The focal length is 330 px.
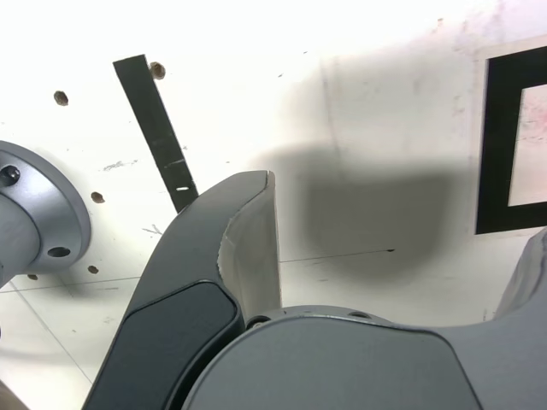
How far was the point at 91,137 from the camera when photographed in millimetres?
207

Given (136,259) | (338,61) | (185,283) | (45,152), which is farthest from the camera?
(136,259)

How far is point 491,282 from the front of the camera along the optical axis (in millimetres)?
231

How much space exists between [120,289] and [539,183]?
303mm

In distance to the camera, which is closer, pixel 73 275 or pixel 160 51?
pixel 160 51

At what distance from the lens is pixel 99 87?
19.1 centimetres

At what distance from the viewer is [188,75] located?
0.182m

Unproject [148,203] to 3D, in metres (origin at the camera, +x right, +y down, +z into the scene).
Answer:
(-0.084, -0.001, 0.227)

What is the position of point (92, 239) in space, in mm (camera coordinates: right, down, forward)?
(-134, 26, 249)

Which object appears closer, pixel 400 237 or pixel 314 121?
pixel 314 121

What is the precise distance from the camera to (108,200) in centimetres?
22.9

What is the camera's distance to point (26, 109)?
20.2 cm

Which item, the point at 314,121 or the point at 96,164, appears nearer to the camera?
the point at 314,121

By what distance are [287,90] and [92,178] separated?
0.466 ft

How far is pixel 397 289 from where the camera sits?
24.2 cm

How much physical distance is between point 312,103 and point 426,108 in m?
0.061

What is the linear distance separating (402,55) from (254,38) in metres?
0.075

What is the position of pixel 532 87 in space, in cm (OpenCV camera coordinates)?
(13.3, -6.0, 16.8)

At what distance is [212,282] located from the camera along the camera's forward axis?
0.073 m

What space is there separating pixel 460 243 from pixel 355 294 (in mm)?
80

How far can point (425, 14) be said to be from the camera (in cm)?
15.7

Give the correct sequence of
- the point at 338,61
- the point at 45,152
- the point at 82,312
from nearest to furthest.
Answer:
the point at 338,61, the point at 45,152, the point at 82,312

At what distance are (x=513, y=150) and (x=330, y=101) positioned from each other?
0.348ft
